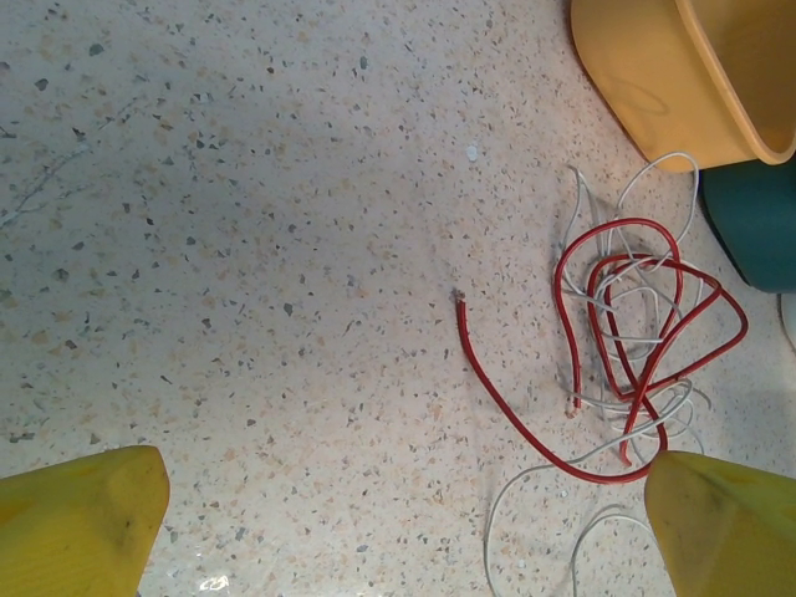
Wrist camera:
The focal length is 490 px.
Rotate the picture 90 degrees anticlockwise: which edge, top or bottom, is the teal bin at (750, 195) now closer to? top
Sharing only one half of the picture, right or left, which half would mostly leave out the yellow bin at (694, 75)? left
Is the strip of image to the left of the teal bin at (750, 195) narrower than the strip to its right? no
